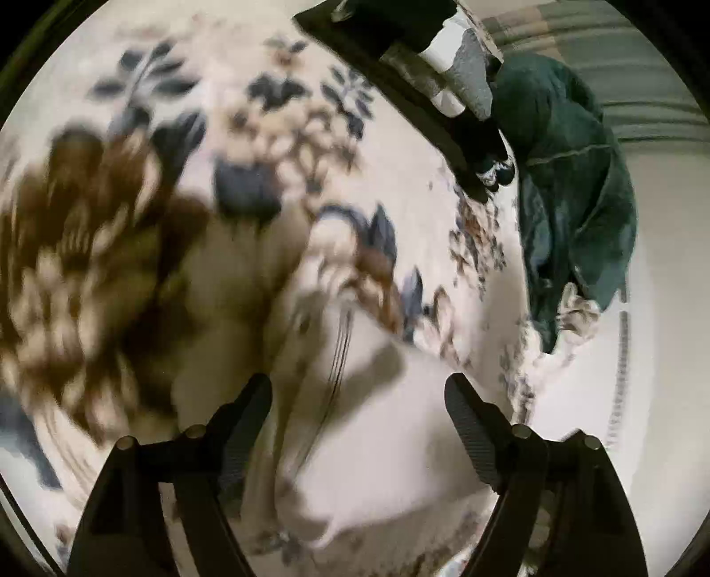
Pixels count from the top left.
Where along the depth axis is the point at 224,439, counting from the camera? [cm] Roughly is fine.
That's 7 cm.
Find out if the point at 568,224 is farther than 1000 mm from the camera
No
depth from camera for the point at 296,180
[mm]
159 mm from the camera.
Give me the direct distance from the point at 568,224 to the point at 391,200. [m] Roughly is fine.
Just about 0.54 m.
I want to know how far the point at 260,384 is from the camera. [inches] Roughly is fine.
About 4 in.
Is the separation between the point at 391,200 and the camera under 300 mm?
Yes
